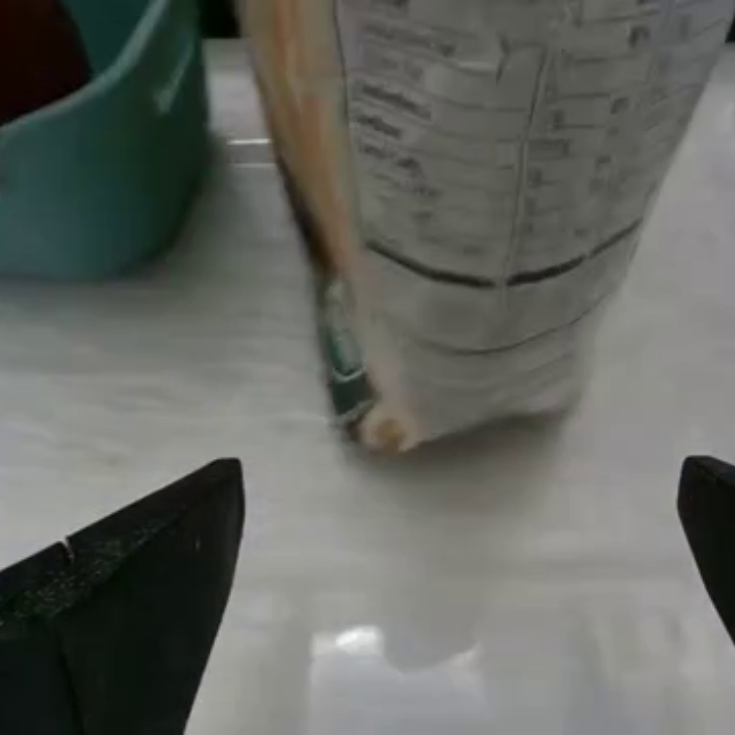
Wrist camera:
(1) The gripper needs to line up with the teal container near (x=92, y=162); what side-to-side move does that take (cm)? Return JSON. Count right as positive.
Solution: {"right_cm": -8.1}
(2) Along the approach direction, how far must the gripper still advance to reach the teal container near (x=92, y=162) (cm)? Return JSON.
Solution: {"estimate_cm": 6.1}
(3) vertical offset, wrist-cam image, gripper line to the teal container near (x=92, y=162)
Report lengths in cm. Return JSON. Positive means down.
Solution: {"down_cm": -5.0}
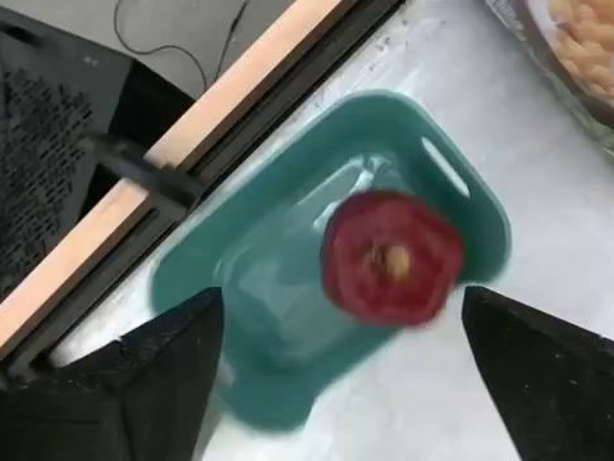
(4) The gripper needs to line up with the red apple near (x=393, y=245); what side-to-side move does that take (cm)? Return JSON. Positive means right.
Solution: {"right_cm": 2.2}
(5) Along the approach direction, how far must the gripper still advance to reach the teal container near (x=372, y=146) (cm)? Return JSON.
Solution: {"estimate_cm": 12.2}
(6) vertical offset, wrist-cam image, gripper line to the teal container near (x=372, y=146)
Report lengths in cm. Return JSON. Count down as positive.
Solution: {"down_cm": -2.5}
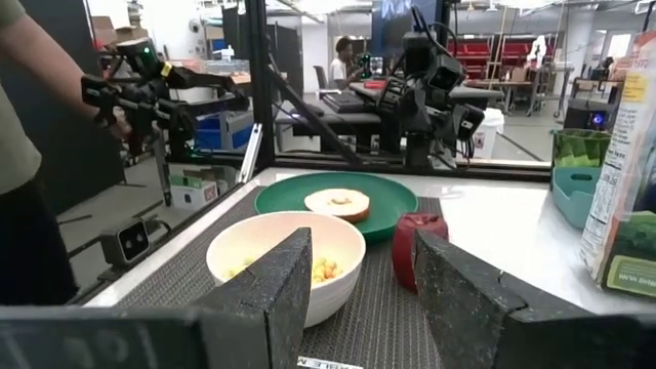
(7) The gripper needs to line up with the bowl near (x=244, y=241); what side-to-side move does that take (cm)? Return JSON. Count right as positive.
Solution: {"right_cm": -11.2}
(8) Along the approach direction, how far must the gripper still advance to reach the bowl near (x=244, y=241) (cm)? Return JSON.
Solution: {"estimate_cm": 23.5}
